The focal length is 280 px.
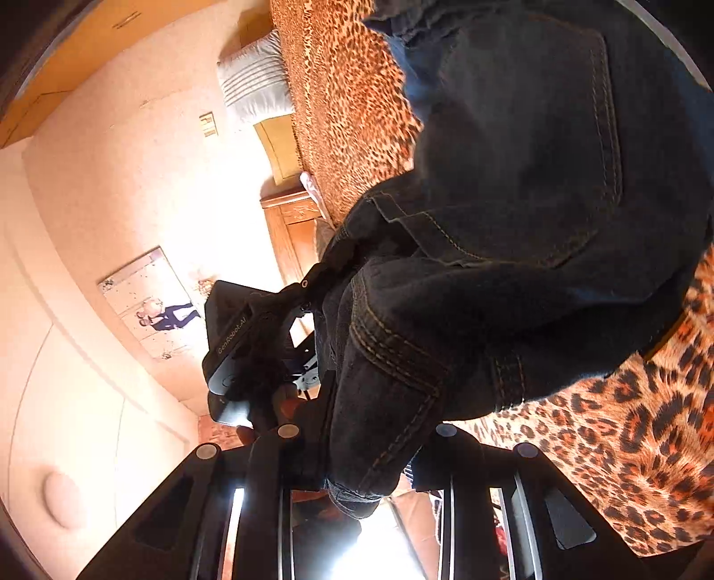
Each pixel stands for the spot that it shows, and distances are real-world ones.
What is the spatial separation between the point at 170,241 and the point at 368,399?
208.4cm

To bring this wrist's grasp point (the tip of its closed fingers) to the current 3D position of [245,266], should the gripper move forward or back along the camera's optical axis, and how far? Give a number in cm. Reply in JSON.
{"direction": "forward", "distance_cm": 181.1}

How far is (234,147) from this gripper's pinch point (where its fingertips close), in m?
1.808

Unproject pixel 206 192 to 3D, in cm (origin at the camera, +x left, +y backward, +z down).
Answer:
(103.2, -148.2, -75.2)

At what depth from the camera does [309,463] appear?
0.072 meters

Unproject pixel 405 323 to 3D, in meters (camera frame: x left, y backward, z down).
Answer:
(-0.012, -0.075, 0.005)

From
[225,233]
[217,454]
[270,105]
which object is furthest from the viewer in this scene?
[225,233]

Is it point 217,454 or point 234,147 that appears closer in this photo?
point 217,454

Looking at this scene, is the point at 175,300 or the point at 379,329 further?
the point at 175,300

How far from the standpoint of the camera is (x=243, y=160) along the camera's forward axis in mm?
1449

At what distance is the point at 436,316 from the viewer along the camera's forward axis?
75 mm

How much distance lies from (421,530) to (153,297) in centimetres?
328.5

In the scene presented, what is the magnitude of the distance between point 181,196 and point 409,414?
1.963 m

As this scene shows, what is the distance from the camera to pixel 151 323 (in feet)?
6.077

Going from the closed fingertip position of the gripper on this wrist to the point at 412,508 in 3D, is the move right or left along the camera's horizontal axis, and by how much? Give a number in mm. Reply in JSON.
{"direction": "right", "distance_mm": 500}

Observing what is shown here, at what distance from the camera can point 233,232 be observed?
1.735 meters

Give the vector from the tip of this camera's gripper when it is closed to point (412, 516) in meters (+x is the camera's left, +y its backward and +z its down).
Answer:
(-0.499, -2.010, 2.082)

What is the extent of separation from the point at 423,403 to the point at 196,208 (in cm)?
196.5

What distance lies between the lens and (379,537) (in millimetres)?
2101

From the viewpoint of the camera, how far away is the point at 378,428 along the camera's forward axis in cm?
7.5

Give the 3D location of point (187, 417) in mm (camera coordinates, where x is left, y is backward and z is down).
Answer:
(1974, -2435, 1250)

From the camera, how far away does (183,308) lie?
1913 millimetres

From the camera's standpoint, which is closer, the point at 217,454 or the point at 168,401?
the point at 217,454

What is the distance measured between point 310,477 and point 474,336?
0.064 m

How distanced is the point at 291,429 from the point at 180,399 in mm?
3341

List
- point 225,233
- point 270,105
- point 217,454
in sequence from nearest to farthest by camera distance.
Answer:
point 217,454, point 270,105, point 225,233

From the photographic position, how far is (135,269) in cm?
153.5
